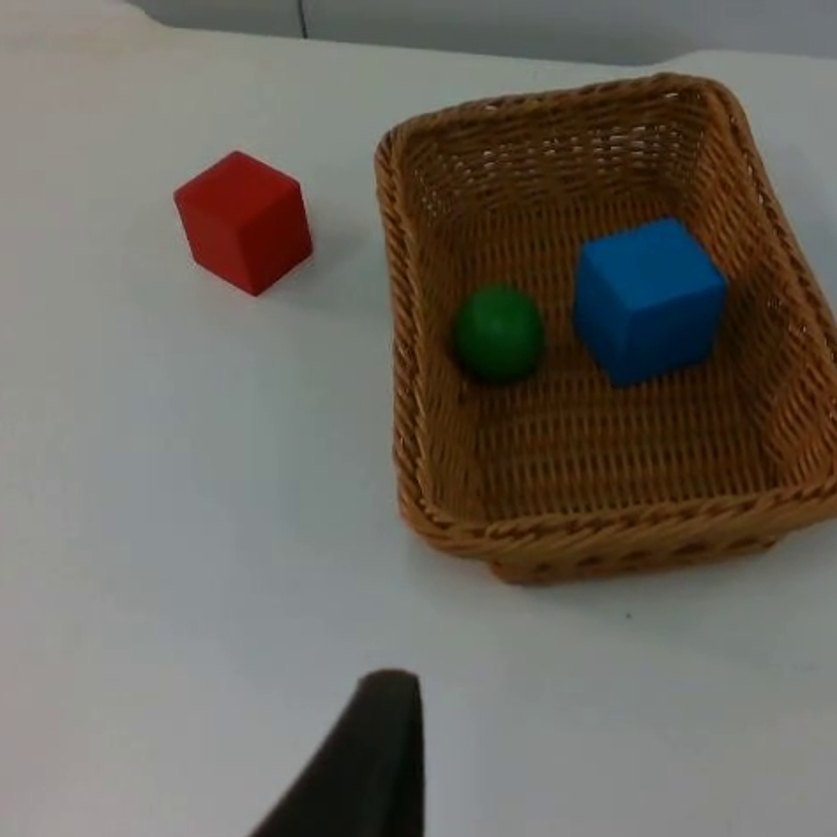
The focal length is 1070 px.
Measured in real life, the narrower of the basket at (437,512) and the green ball at (497,334) is the green ball.
In the image, the red cube at (244,219) is, relative to the basket at (437,512), on the left.
Vertical direction of the red cube at (244,219) from the basket at (437,512) in the frame: up
